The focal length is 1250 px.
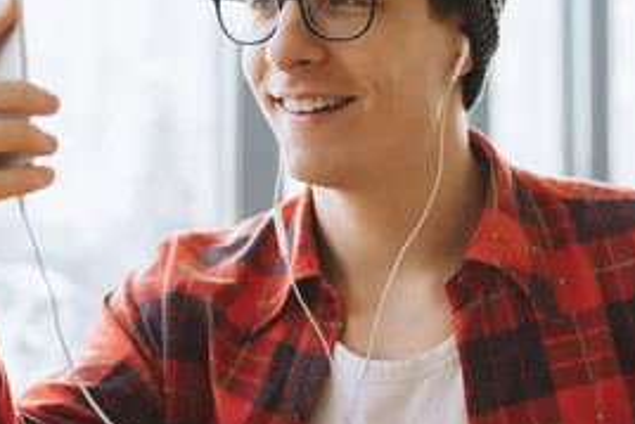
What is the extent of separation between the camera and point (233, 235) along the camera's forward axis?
1369mm

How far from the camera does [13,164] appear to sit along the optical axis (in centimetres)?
85

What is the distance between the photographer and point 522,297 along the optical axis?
3.92 ft

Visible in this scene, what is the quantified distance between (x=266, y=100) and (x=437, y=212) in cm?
21

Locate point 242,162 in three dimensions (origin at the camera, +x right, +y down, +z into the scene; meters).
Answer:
(-0.15, -0.10, 2.51)

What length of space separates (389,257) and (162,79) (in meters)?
1.33

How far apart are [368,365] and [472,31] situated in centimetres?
36

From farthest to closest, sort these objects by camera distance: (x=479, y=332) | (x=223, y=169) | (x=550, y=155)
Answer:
(x=550, y=155) → (x=223, y=169) → (x=479, y=332)

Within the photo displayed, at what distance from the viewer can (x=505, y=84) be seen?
171 inches

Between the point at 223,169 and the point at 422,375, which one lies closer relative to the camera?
the point at 422,375

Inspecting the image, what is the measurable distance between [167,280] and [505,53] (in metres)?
3.15

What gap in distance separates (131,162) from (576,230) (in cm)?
137

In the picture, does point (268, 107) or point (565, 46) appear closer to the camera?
point (268, 107)

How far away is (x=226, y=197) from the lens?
262 centimetres

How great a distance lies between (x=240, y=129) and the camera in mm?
2512

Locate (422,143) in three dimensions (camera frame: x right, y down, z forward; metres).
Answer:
(0.11, -0.07, 1.26)

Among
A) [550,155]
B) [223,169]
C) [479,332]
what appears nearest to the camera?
[479,332]

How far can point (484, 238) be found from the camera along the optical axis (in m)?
1.21

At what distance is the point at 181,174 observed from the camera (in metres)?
2.57

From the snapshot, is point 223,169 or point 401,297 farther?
point 223,169

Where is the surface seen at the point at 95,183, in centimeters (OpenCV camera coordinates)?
(-42, -5, 236)

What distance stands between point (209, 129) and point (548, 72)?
2.55 m

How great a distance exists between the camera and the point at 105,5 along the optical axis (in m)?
2.40
